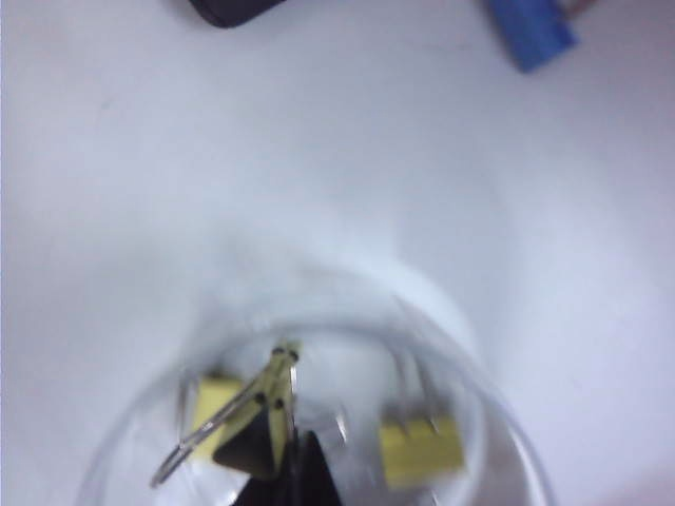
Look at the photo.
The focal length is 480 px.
If I'm looking through this camera, how far away is the point at (118, 167)?
A) 14.8cm
B) 31.4cm
C) 66.7cm
A

At what distance from the camera does the point at (220, 403) appear?
A) 15.0cm
B) 6.9cm
C) 3.2cm
A

Would you say the point at (274, 129) sits under 30cm away from the camera?
A) Yes
B) No
A

What is the depth value of the point at (474, 201)?
A) 8.2cm
B) 15.2cm
B

